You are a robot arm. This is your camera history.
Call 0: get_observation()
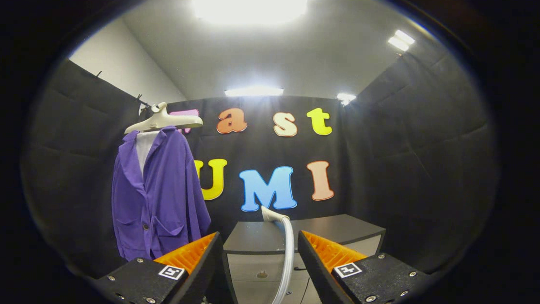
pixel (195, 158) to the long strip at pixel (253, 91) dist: 101 in
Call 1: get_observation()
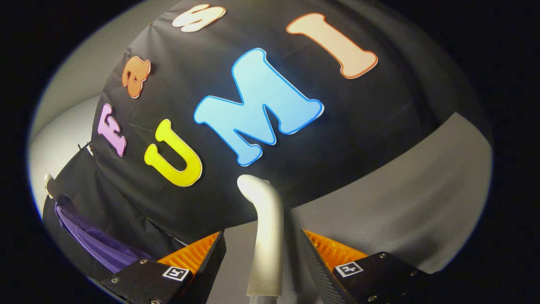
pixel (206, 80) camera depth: 18 in
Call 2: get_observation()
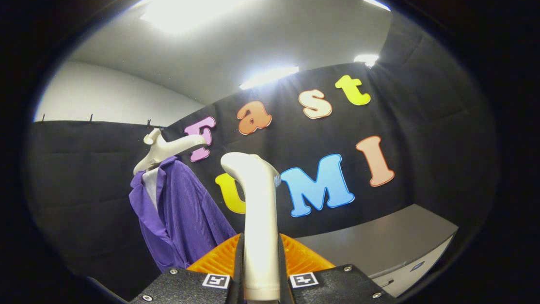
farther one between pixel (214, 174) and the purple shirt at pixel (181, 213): pixel (214, 174)
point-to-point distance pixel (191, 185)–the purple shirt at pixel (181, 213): 4 in
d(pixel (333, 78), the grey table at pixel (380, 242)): 42 in
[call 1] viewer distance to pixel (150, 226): 30 in
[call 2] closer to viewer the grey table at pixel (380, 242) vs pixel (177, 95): the grey table at pixel (380, 242)
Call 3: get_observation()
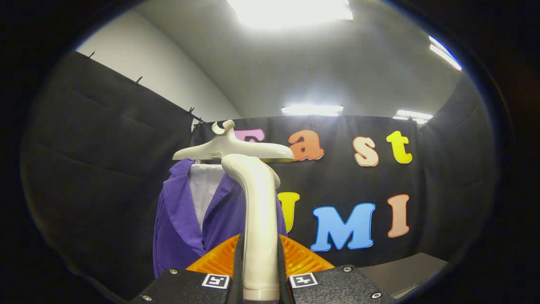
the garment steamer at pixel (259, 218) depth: 5 in
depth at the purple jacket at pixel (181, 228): 11 in
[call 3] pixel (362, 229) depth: 26 in
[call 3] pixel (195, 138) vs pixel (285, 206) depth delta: 14 in
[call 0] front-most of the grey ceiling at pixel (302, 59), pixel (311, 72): the grey ceiling at pixel (302, 59)
